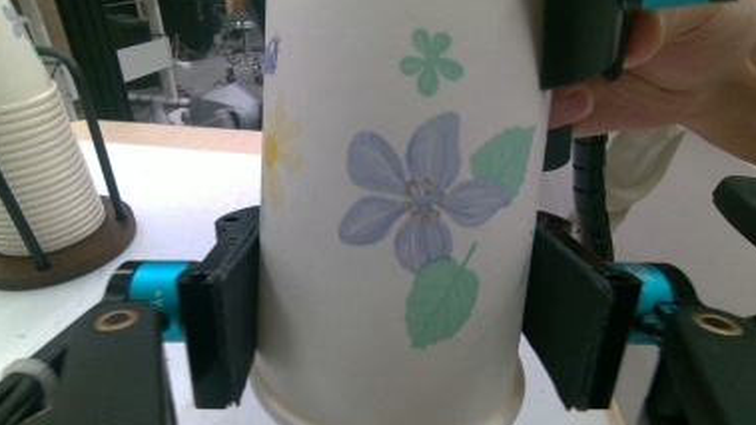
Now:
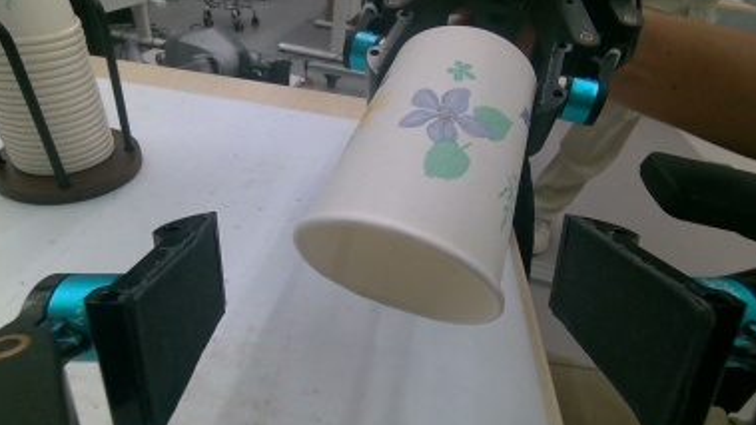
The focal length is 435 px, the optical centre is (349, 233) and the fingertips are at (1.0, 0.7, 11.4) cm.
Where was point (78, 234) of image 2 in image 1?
[54, 324]
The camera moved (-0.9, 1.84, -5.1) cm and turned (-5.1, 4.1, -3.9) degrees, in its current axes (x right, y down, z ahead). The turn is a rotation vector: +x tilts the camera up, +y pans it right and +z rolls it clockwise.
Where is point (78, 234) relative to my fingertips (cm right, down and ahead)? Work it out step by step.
Match in image 1: (54, 324)
Lens distortion: small
Without the rotation = (54, 324) rotated by (5.1, -4.1, 3.9) degrees = (6, 266)
Disparity in x = 6 - 78 = -72 px
Pixels from centre = 6 - 349 = -343 px
Depth = (focal length * move right - pixels from centre * move ahead) / disparity = (435 * (-0.9) - (-343) * (-5.1)) / (-72) = (-391.5 - 1749.3) / (-72) = -2140.8 / (-72) = 29.7 cm
Right of the camera ~ -18.7 cm
Down from the camera ~ 0.1 cm
Offset = (right, down, depth) - fingertips = (-18.7, 0.1, 29.7) - (1.0, 0.7, 11.4) = (-19.7, -0.6, 18.3) cm
Between the fingers? no
